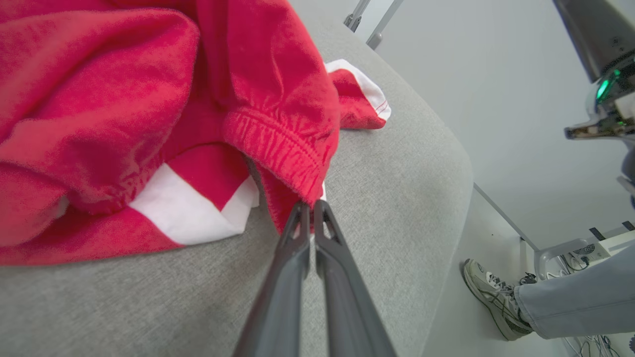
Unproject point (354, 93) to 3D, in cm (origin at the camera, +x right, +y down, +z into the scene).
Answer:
(3.4, -7.0, 21.6)

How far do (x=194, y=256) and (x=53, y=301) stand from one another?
55 millimetres

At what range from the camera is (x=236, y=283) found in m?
0.131

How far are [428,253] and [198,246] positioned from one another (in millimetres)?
207

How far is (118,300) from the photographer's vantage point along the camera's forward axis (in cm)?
10.2

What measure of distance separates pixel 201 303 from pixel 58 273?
0.060m

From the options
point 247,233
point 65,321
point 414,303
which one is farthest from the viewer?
point 414,303

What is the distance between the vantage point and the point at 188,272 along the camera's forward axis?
0.400ft

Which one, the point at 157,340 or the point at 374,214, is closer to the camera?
the point at 157,340

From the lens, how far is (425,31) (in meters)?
0.934

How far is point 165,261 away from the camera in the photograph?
119 mm

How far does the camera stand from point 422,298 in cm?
20.5

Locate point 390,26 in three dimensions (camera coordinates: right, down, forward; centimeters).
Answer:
(29.9, -59.3, 97.6)

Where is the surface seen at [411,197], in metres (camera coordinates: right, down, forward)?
(0.104, 0.028, 0.266)

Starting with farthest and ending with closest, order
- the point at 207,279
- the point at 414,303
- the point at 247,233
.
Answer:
the point at 414,303
the point at 247,233
the point at 207,279

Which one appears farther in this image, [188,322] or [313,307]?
[313,307]

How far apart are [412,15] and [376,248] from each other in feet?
3.412

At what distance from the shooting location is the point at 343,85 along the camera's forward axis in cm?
20.6

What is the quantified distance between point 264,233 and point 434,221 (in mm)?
202

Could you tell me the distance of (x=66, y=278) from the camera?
9.6cm

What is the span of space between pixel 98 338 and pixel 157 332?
2.1 cm

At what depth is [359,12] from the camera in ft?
3.270

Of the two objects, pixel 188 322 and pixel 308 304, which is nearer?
pixel 188 322
